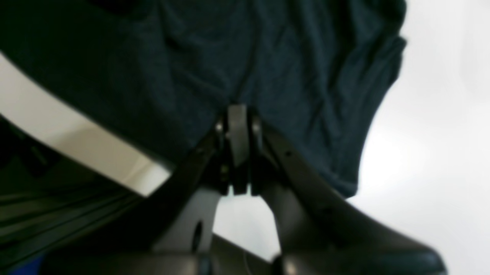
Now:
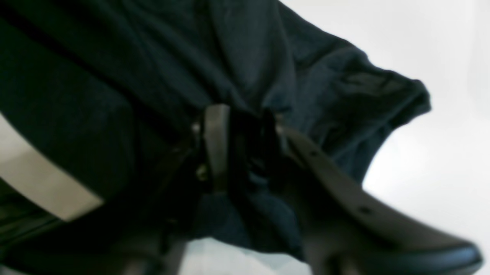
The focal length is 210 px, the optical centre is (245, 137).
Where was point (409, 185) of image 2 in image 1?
[420, 155]
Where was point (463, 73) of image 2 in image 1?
[463, 59]
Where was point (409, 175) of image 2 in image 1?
[420, 147]
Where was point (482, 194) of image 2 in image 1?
[485, 163]
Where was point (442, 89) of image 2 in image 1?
[445, 73]
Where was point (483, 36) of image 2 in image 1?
[478, 27]
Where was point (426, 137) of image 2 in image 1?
[433, 114]
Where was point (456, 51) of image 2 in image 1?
[455, 40]
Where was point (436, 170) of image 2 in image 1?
[444, 143]
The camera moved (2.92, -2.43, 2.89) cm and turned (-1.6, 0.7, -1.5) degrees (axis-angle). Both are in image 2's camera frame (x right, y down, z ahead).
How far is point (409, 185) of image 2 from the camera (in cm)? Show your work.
Same point in image 1: (420, 155)
Lens distortion: small
Without the rotation = (420, 155) rotated by (1.6, -0.7, 1.5) degrees = (415, 153)
Shift in y = 153 - 185 = -32 px
Pixels from centre = 153 - 137 = 16 px
Depth = (focal length * move down - pixels from centre * move ahead) / shift = (210 * (-2.43) - 16 * 2.89) / (-32) = (-510.3 - 46.24) / (-32) = -556.54 / (-32) = 17.4 cm
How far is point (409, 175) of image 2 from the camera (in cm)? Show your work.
Same point in image 1: (420, 147)
Lens distortion: small
Without the rotation = (420, 147) rotated by (1.6, -0.7, 1.5) degrees = (415, 146)
Shift in y = 146 - 175 = -29 px
Pixels from centre = 146 - 137 = 9 px
Depth = (focal length * move down - pixels from centre * move ahead) / shift = (210 * (-2.43) - 9 * 2.89) / (-29) = (-510.3 - 26.01) / (-29) = -536.31 / (-29) = 18.5 cm
